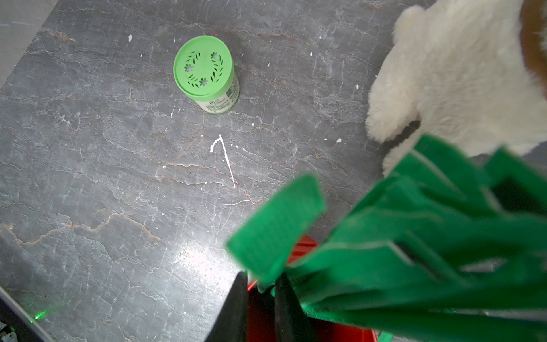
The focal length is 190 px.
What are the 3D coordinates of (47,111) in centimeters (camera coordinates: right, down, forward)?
(-32.3, -8.4, 28.6)

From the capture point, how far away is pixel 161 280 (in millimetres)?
245

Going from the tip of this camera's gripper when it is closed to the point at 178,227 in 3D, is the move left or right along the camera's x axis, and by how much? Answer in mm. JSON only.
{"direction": "left", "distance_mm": 111}

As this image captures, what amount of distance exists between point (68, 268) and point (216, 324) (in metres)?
0.327

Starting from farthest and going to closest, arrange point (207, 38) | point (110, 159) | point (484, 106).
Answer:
point (110, 159) → point (207, 38) → point (484, 106)

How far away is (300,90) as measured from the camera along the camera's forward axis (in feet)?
0.817

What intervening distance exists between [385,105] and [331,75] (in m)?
0.078

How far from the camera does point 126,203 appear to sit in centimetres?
25.9

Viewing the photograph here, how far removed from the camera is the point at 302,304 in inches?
3.07

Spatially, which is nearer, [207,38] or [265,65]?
[207,38]

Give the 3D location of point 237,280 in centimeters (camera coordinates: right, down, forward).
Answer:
(-1.1, 4.5, 8.5)

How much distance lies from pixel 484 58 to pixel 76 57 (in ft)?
1.549

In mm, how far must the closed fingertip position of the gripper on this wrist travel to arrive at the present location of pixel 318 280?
27

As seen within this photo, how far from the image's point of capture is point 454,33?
0.148m

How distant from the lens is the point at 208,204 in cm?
24.8

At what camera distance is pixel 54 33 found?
0.299 metres

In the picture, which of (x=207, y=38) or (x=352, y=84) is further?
(x=352, y=84)

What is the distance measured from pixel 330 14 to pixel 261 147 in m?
0.189

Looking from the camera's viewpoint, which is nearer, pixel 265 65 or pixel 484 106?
pixel 484 106

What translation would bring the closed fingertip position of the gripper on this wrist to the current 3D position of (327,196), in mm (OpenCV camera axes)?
(78, -22, 139)

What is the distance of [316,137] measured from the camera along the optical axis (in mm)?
242

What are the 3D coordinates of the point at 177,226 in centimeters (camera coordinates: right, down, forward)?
(-11.2, 6.6, 25.0)

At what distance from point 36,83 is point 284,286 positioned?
0.450 meters

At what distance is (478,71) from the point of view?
0.134 metres

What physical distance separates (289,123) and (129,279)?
28.1cm

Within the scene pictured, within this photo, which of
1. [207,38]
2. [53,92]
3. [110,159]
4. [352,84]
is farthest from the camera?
[53,92]

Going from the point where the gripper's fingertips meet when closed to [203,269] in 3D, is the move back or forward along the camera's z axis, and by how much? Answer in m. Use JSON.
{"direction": "forward", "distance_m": 0.146}
